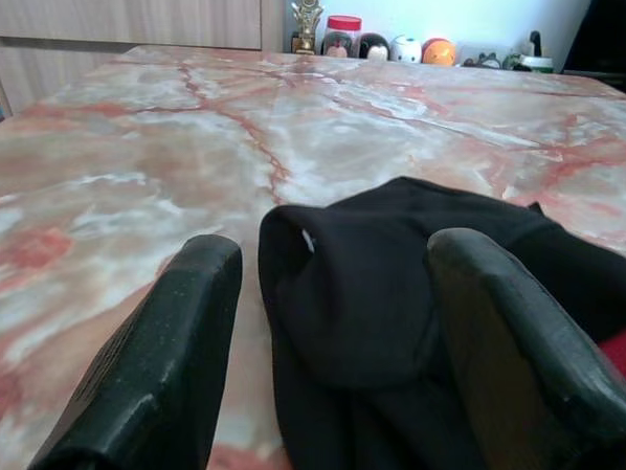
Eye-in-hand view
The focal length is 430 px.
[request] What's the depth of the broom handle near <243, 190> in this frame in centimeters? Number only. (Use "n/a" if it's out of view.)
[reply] n/a
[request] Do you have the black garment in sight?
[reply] Yes.
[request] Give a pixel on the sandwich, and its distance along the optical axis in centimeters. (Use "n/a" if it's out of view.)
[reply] n/a
